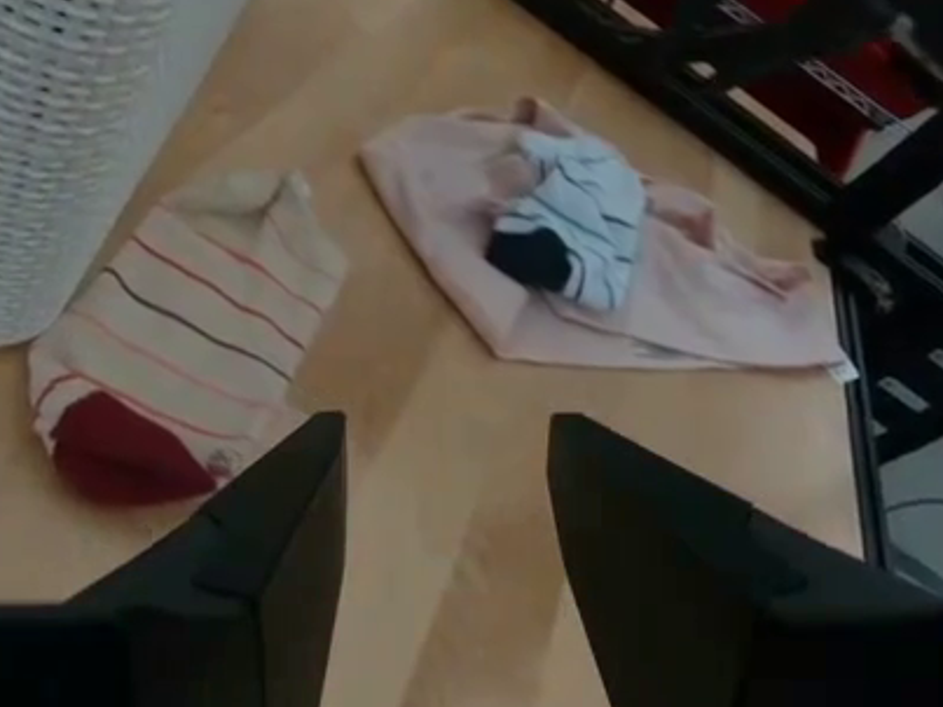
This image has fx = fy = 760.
Check whether the end effector's approach axis comes within 4 cm of the white garment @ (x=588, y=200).
Answer:
no
Distance from the jaw tips to the white garment along the approach axis? Round it.
Answer:
about 32 cm
